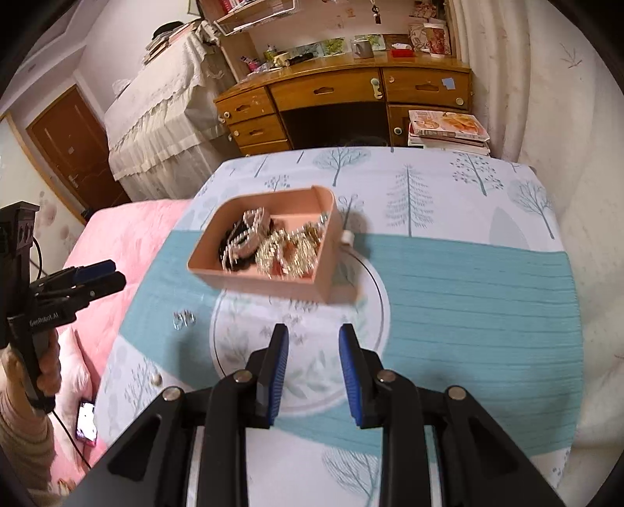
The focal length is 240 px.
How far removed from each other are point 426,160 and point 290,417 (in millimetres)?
395

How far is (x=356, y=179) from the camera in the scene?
338mm

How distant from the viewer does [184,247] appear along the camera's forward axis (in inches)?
14.73

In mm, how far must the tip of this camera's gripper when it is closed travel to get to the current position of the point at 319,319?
109

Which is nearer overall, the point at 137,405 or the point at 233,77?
the point at 137,405

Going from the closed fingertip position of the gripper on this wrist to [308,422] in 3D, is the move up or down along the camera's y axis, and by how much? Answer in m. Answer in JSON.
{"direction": "down", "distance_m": 0.102}

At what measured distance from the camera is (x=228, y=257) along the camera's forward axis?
0.295 m

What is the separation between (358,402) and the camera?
0.232 ft

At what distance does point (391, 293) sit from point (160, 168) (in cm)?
177.2

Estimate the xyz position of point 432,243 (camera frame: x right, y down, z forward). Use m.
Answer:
(0.136, -0.029, 0.246)

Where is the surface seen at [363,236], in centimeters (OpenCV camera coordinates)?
(6.0, -3.9, 27.8)

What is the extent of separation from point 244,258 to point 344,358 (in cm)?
22.4

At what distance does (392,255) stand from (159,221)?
31.95 inches

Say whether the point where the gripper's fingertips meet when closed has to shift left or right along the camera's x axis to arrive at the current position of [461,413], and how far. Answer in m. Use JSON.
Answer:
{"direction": "right", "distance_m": 0.045}

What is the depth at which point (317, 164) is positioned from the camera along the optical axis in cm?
38.7

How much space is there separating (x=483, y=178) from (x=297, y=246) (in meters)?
0.298

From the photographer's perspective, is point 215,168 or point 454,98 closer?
point 454,98

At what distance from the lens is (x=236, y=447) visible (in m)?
0.048

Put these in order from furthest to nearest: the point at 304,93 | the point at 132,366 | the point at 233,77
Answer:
the point at 233,77 → the point at 304,93 → the point at 132,366

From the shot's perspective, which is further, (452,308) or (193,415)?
(452,308)

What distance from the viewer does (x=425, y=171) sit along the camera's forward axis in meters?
0.311

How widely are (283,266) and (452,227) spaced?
20.8 centimetres

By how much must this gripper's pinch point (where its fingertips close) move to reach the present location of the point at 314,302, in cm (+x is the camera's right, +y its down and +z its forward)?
(0.0, -0.2, 11.9)

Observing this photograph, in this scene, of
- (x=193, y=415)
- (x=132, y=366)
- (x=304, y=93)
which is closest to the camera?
(x=193, y=415)

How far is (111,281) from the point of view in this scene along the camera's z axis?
0.161 m

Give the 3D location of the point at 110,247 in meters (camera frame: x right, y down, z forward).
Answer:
(-0.940, -0.101, 0.805)

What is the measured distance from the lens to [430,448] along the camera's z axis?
14.0 centimetres
